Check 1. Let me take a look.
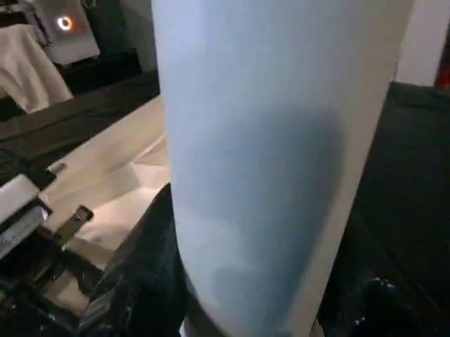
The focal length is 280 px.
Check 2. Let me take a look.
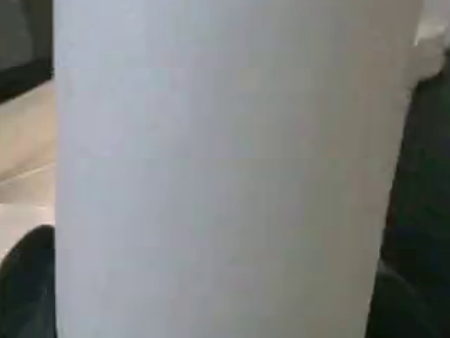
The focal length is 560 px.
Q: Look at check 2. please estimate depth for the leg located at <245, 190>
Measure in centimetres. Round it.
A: ~5cm
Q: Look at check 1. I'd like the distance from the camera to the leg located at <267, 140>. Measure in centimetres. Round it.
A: ~5cm
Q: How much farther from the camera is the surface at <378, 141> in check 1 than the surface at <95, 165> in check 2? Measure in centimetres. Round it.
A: 37cm
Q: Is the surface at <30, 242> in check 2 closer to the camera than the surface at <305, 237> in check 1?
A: no
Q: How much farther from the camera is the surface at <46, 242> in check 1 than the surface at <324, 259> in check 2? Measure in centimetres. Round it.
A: 15cm
